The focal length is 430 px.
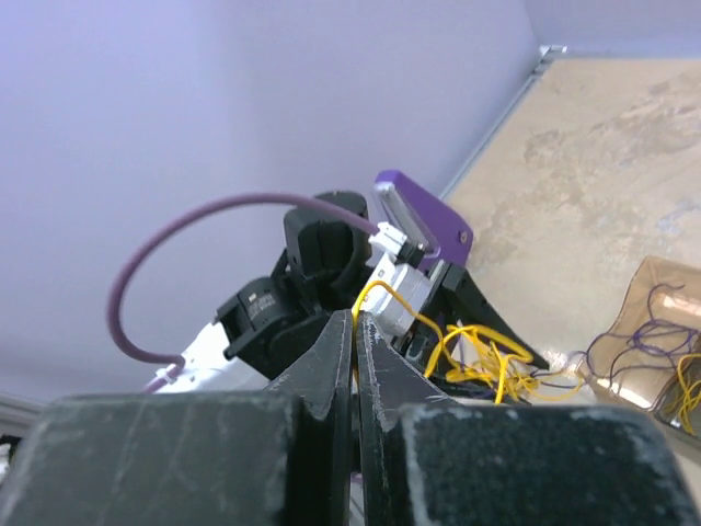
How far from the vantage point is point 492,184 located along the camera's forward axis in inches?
29.99

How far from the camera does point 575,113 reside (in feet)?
2.39

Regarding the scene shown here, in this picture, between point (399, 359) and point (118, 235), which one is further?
point (118, 235)

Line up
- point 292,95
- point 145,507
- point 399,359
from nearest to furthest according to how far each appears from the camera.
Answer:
point 145,507
point 399,359
point 292,95

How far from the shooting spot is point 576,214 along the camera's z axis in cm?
63.5

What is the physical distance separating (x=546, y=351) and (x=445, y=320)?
0.29 metres

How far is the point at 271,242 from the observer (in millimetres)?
710

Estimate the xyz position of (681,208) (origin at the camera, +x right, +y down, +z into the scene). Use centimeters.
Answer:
(41.7, -7.9, 55.1)

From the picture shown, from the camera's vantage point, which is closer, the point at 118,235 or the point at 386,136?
the point at 118,235

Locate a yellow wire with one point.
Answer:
(401, 298)

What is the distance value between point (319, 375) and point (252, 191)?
1.997 feet

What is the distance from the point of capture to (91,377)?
0.63 meters

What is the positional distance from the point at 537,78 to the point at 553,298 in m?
0.49

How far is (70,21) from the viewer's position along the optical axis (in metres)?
0.47

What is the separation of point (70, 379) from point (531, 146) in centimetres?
82.2

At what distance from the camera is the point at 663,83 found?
0.66 m

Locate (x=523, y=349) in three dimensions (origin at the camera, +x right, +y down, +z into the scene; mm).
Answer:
(131, 64, 344)

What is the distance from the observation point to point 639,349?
0.50 meters
